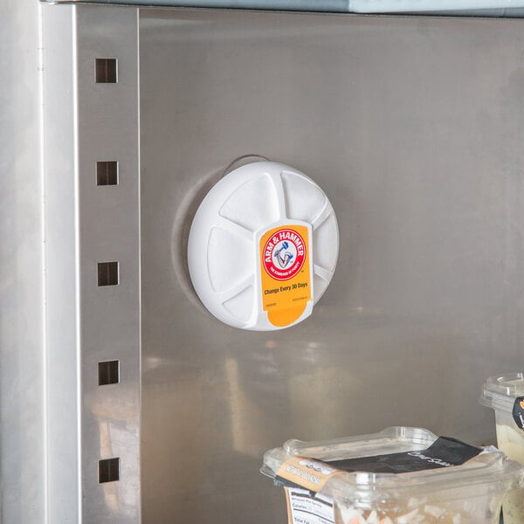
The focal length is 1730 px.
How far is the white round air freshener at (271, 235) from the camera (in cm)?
115.0
